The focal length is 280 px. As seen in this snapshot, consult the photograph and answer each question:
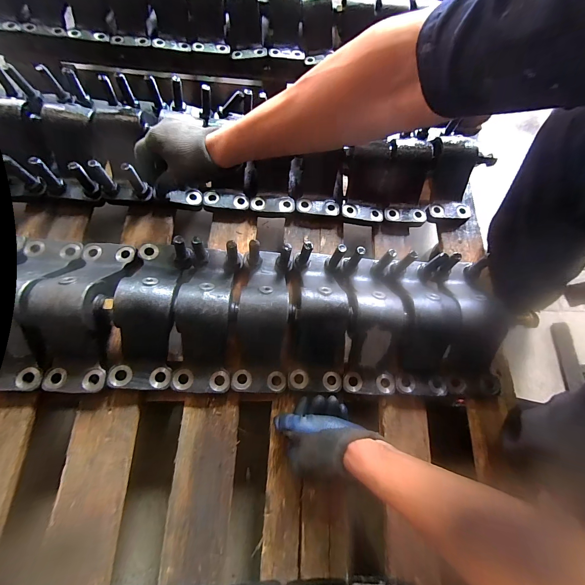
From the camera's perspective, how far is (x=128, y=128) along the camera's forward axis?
1.548ft

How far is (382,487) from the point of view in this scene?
0.29m

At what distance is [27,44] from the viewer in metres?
0.58

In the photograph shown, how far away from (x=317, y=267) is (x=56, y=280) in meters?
0.37

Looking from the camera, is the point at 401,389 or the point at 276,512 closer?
the point at 276,512

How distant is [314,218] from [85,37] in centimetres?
62.6

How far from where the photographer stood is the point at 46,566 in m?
0.33

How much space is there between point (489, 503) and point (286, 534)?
0.27 m

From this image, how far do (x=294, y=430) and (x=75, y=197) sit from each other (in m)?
0.51

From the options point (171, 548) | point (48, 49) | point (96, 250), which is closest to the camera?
point (171, 548)

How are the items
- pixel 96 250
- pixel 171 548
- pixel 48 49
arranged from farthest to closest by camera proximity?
pixel 48 49 > pixel 96 250 > pixel 171 548

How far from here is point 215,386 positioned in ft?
1.33

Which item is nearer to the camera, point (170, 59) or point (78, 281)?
point (78, 281)

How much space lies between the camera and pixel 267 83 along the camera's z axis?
0.68m

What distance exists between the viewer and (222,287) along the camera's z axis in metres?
0.40

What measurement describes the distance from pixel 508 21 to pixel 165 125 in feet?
1.19

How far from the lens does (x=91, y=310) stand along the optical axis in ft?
1.19

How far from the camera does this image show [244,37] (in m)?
0.75

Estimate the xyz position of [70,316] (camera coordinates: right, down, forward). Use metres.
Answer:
(-0.278, 0.029, 0.352)

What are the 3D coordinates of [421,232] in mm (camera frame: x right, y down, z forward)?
(309, -144, 674)

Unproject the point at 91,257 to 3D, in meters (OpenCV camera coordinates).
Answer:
(-0.319, -0.055, 0.446)

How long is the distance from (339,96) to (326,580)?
58.5 centimetres

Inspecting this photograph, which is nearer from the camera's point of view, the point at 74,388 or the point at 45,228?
the point at 74,388
